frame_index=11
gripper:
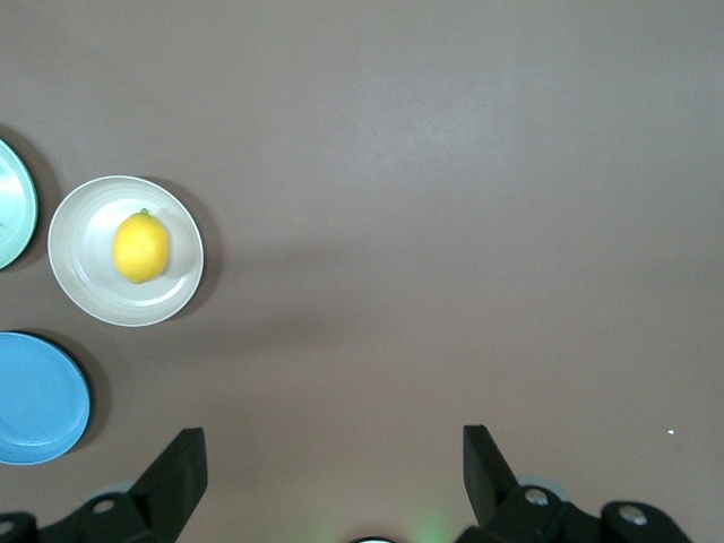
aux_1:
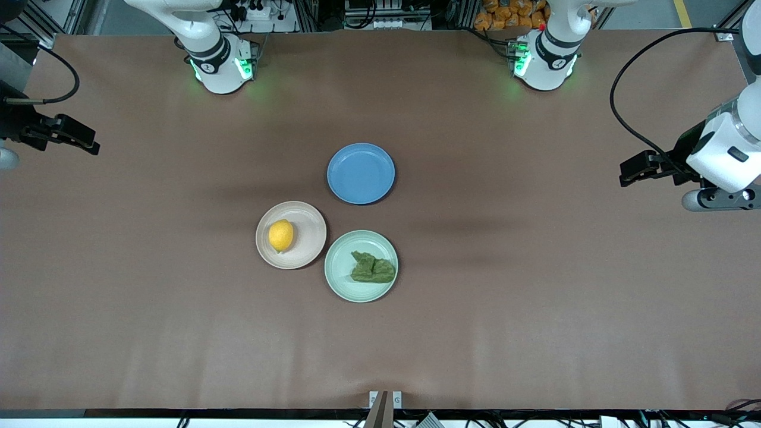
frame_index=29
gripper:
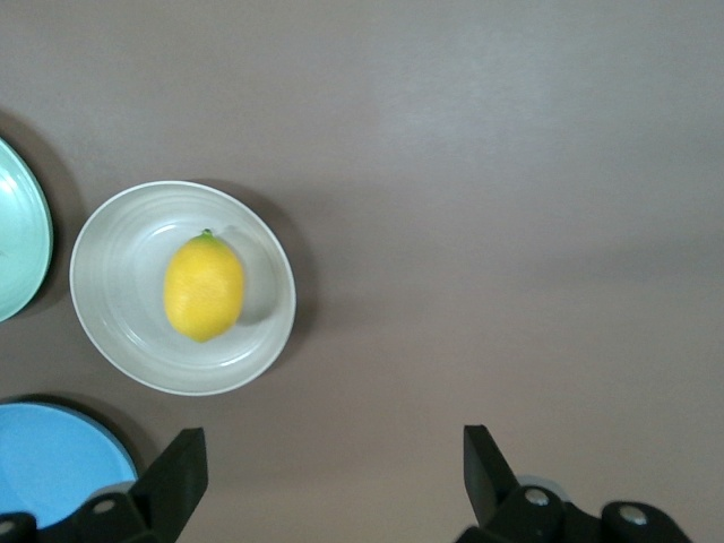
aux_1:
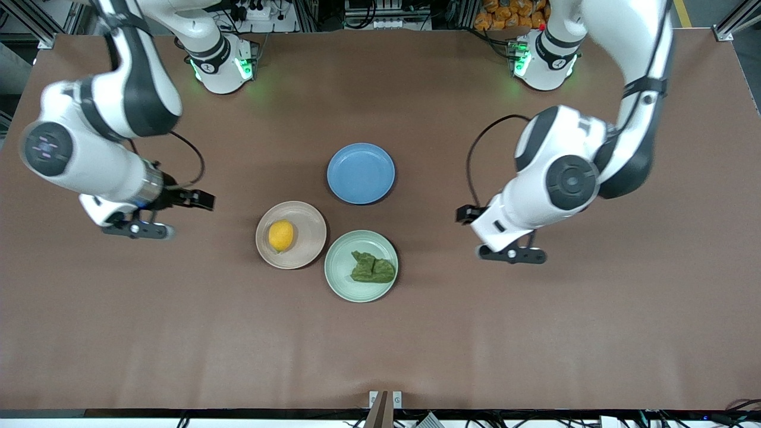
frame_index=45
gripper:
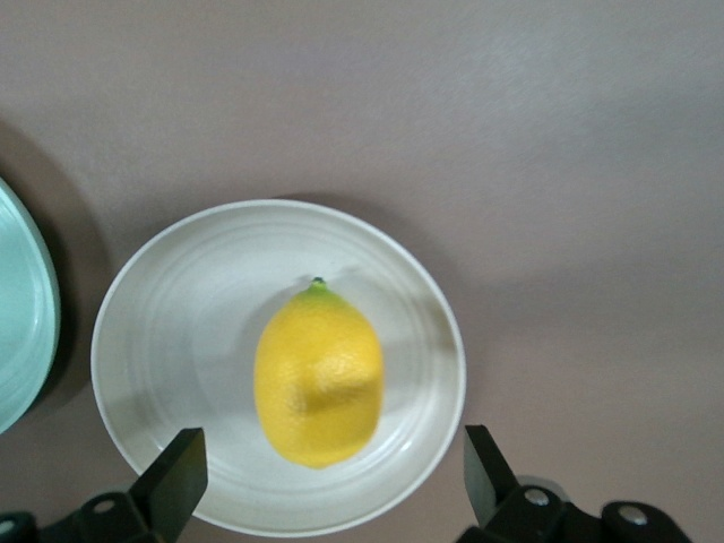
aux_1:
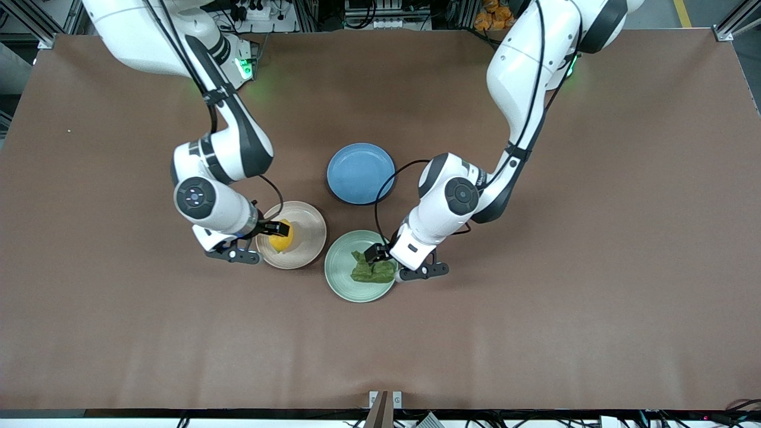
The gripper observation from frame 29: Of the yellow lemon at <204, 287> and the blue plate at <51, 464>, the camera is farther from the blue plate.
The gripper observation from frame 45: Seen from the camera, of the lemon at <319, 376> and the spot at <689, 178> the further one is the spot at <689, 178>.
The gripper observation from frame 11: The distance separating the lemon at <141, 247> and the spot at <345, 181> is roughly twenty-six centimetres.
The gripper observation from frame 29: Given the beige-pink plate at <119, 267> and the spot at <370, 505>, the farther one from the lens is the spot at <370, 505>.
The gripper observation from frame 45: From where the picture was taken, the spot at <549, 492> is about ten centimetres away.
